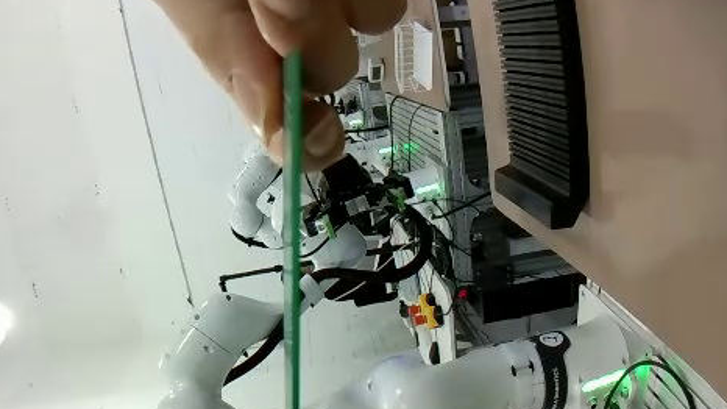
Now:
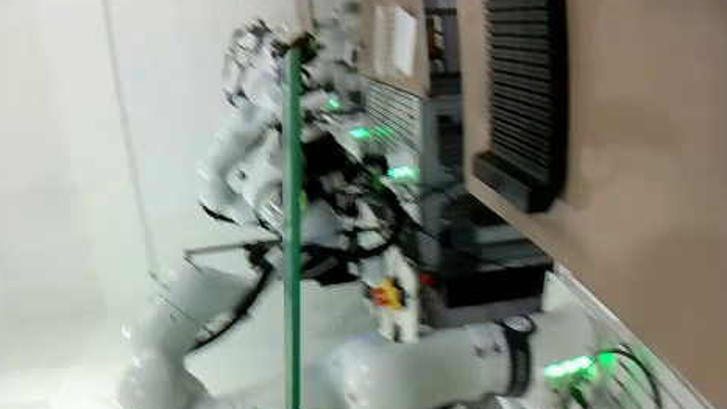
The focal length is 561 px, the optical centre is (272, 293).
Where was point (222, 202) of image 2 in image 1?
[253, 226]
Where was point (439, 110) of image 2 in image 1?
[462, 123]
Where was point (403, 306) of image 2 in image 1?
[439, 324]
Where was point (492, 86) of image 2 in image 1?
[508, 100]
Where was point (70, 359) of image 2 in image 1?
[110, 388]
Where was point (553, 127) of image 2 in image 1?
[572, 139]
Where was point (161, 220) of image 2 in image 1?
[195, 247]
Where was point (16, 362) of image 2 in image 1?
[56, 393]
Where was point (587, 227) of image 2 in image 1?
[612, 240]
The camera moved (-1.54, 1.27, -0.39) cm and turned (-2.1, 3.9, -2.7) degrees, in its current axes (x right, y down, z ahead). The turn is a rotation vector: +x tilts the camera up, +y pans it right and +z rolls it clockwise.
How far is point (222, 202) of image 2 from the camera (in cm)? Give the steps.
Same point in image 1: (253, 226)
Lens distortion: small
Corrected for the turn = (253, 226) rotated by (2.1, -3.9, 2.7) degrees = (218, 203)
Disparity in x = 218 - 222 = -4 px, too small to triangulate
Estimated depth: about 195.3 cm
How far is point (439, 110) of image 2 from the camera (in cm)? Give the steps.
Same point in image 1: (462, 123)
Lens distortion: too large to triangulate
Estimated depth: about 168.0 cm
